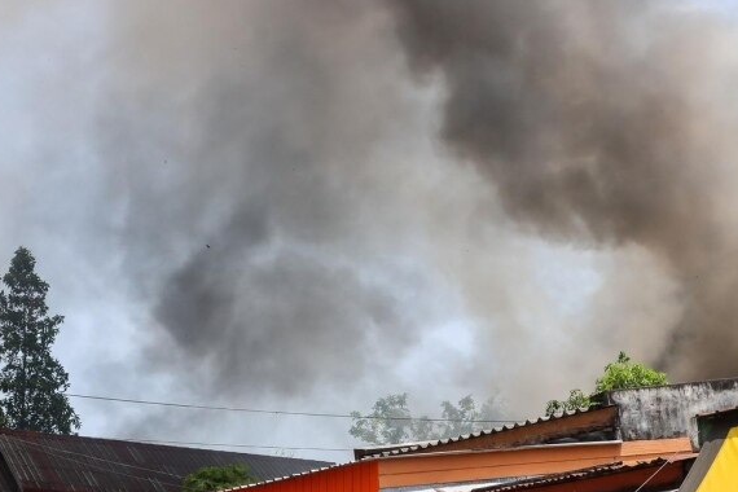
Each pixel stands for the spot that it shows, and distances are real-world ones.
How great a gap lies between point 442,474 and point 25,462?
104 ft

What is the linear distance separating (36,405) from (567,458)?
1822 inches

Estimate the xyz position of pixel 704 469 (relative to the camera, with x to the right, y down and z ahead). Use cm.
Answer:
(242, 161, 936)

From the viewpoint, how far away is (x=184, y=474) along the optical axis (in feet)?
162

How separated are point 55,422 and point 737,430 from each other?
5241 centimetres

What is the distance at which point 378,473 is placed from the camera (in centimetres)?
1421

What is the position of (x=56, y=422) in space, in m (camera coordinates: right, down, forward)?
(-14.25, 8.05, 58.76)

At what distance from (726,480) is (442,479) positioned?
6.44 m

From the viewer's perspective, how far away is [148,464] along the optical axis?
4846 cm

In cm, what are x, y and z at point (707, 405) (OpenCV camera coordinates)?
(598, 283, 2302)

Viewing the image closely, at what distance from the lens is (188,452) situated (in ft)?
167

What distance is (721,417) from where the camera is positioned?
9764 mm

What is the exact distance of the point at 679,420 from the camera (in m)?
22.0

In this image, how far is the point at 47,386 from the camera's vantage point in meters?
58.9

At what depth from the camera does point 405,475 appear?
47.8ft

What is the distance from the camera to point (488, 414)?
242 feet
